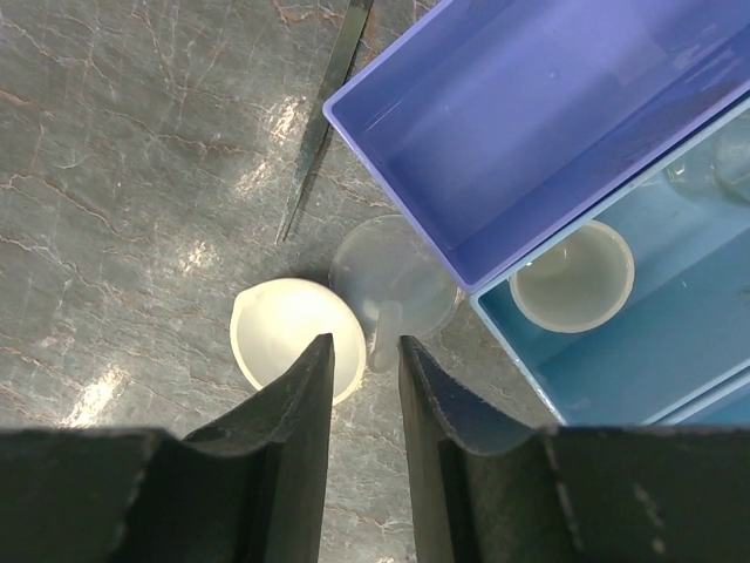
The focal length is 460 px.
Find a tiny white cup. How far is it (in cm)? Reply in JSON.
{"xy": [545, 287], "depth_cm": 21.8}
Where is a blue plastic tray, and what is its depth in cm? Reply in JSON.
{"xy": [509, 112], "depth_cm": 19.7}
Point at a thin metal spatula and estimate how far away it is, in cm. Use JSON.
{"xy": [340, 63], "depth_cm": 20.0}
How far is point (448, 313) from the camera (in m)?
0.223
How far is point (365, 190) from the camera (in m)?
0.212
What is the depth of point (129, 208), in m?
0.221
